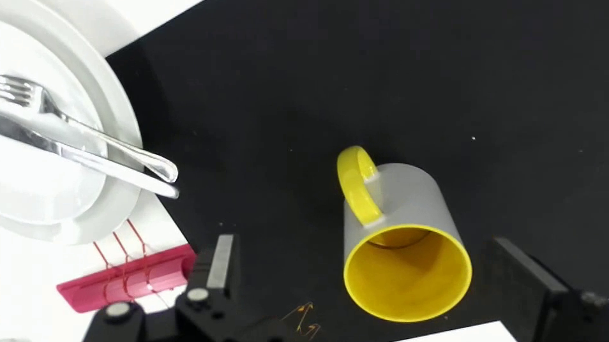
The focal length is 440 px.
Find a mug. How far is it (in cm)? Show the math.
Pixel: (408, 268)
Endpoints: (401, 164), (410, 322)
Size in pixels = sqrt((410 - 401)**2 + (322 - 164)**2) = 158 px
True size ~ 11.9 cm
Distance = focal length * true size / size in pixels = 440 * 11.9 / 158 = 33.1 cm
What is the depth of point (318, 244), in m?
0.411
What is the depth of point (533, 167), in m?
0.338
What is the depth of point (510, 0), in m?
0.287
